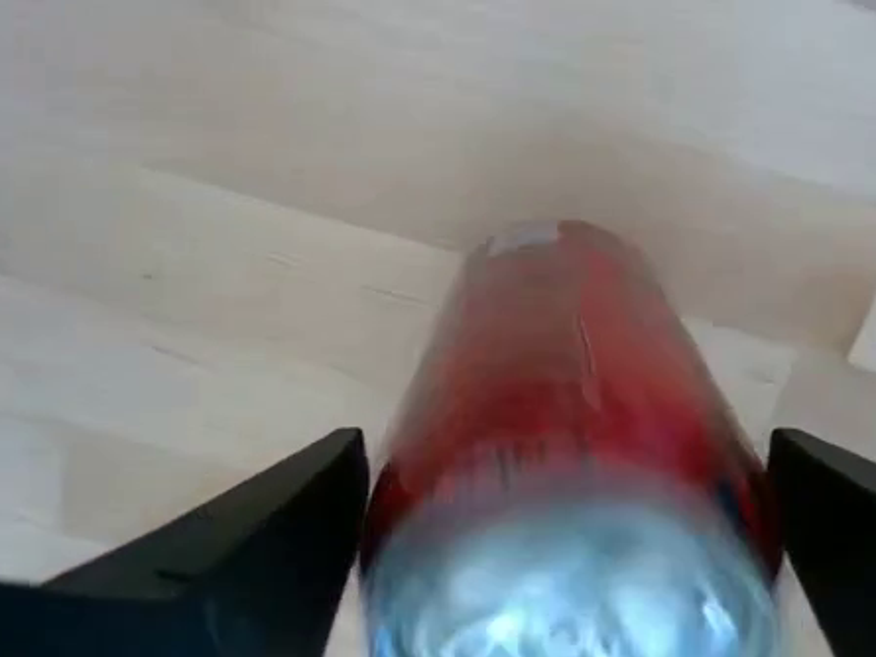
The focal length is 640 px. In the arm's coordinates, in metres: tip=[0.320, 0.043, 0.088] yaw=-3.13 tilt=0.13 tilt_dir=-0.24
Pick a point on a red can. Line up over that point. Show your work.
Red can: at (567, 374)
Going straight down, the gripper lands at: (581, 464)
Gap right in the image ≈ -0.003 m
Gap up in the image ≈ 0.016 m
Image right, in the arm's axes = (cos(yaw), sin(yaw)) = (cos(-3.13), sin(-3.13)) = (-1.000, -0.012)
Image up, in the arm's axes = (-sin(yaw), cos(yaw)) = (0.012, -1.000)
Move = gap right * image right + gap up * image up = -0.003 * (-1.000, -0.012) + 0.016 * (0.012, -1.000) = (0.003, -0.016) m
Target = tip + move = (0.320, 0.043) + (0.003, -0.016) = (0.323, 0.027) m
Length of the move = sqrt(0.003^2 + (-0.016)^2) = 0.016 m
Lined up already (within 0.02 m)? 0.016 < 0.02, so yes
